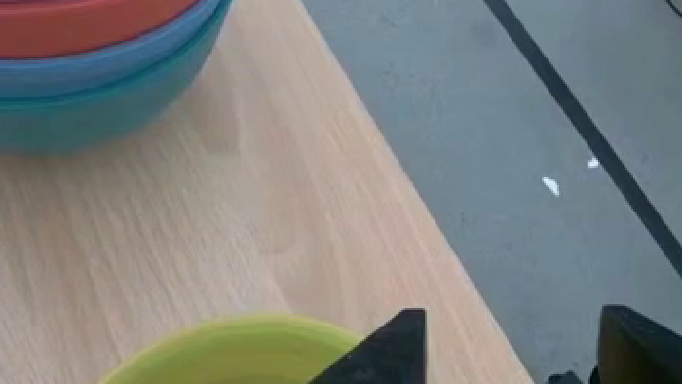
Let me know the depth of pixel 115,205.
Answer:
0.269 metres, roughly.
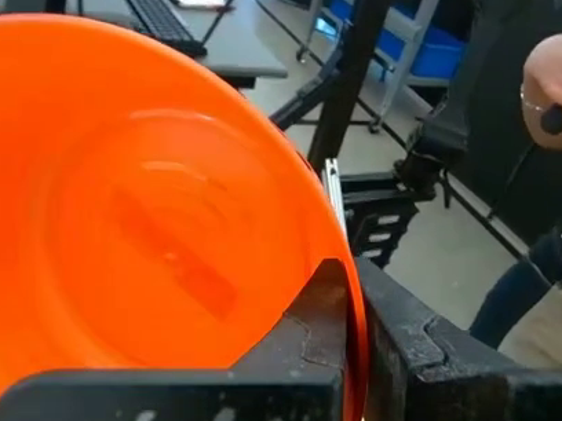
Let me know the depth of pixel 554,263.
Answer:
0.634 metres, roughly.
